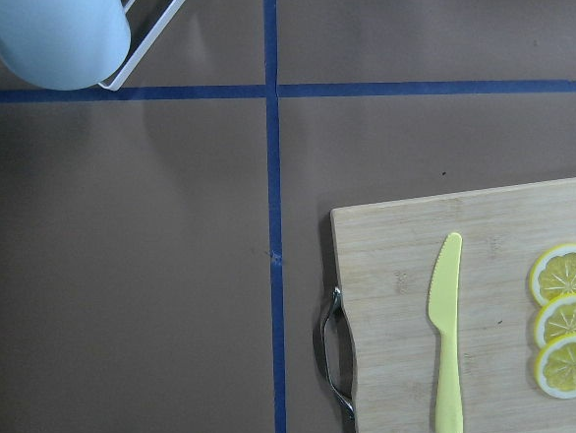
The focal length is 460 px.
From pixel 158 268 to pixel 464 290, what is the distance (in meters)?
0.24

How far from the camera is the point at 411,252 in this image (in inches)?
14.06

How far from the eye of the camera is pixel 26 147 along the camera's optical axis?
1.190 feet

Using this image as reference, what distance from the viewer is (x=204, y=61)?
0.35m

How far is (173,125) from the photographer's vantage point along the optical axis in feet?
1.18

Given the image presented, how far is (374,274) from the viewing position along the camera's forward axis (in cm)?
36.0

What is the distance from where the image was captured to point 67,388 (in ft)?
1.26

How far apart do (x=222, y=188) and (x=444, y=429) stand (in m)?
0.27

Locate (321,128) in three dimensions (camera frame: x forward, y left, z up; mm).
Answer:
(359, -27, 69)

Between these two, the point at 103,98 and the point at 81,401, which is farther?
the point at 81,401

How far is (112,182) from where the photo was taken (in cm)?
36.6

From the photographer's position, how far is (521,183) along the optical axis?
36.1 centimetres

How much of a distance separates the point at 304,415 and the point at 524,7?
0.37 m

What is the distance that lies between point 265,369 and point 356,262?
0.12m

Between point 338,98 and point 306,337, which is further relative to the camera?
point 306,337

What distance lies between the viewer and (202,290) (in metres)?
0.38

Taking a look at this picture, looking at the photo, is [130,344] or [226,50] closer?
[226,50]

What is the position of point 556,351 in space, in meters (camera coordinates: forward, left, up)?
(0.360, -0.215, -0.108)

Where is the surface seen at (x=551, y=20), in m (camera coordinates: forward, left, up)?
(0.346, -0.204, 0.152)

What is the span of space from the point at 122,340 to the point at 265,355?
11.9 cm

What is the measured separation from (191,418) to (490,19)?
402 millimetres
